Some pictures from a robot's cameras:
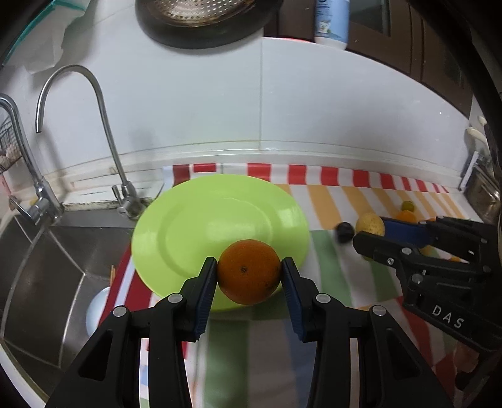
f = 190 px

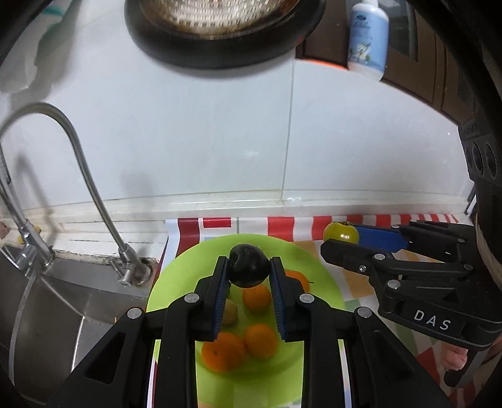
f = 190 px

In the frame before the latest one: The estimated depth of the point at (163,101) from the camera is 26.1 cm.
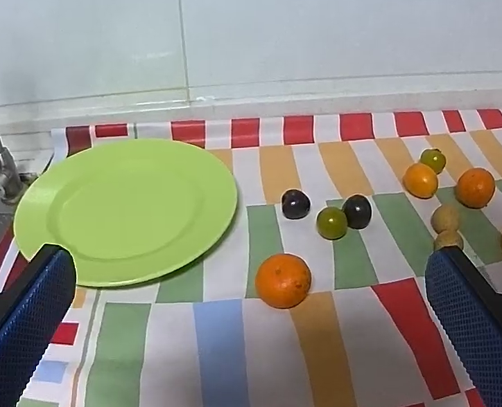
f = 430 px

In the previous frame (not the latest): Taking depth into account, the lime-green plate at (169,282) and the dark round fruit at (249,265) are 14.8 cm apart.
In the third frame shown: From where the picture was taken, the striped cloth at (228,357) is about 28.5 cm away.
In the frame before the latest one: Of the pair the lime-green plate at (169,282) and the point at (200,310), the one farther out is the lime-green plate at (169,282).
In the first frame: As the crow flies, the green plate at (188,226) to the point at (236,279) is 16.1 cm.
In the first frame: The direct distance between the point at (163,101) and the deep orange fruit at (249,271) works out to 30.7 cm.
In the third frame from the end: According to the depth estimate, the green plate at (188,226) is 24.7 cm from the camera.
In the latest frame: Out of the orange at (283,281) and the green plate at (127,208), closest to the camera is the orange.
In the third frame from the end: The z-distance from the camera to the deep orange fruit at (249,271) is 10.6 cm.
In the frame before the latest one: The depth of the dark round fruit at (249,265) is 10.7 cm.
